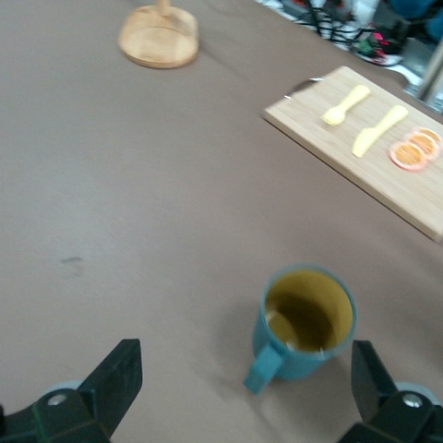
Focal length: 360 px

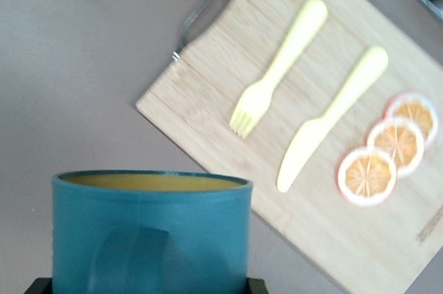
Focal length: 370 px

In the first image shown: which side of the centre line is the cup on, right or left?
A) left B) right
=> B)
